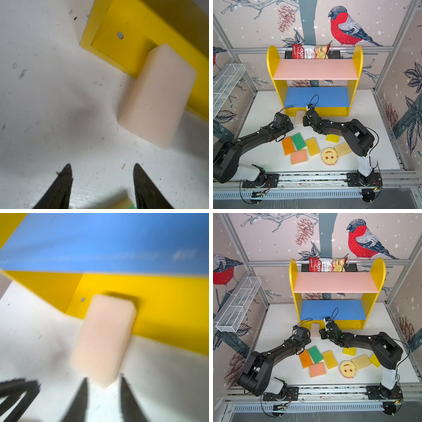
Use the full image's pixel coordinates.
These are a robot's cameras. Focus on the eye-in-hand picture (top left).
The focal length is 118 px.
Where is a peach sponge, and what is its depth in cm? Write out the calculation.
Location: (158, 96)
Edge pixels: (138, 136), (180, 55)
Size in pixels = √((180 − 138)² + (136 − 55)²) = 91 px
Physical size ≈ 11.4 cm
Distance from the camera = focal length × physical size ÷ size in pixels = 118 × 11.4 ÷ 91 = 14.8 cm
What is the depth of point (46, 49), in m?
0.14
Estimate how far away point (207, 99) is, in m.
0.22
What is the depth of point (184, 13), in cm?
21.2
